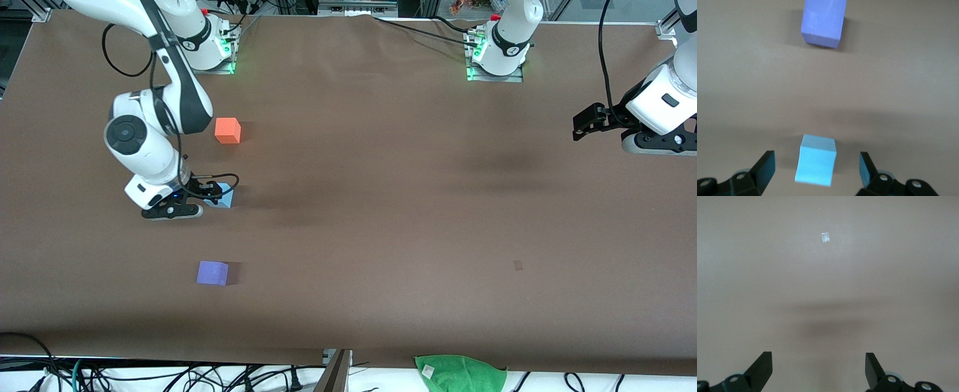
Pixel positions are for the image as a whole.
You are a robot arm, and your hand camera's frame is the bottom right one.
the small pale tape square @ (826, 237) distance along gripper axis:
38.7 centimetres
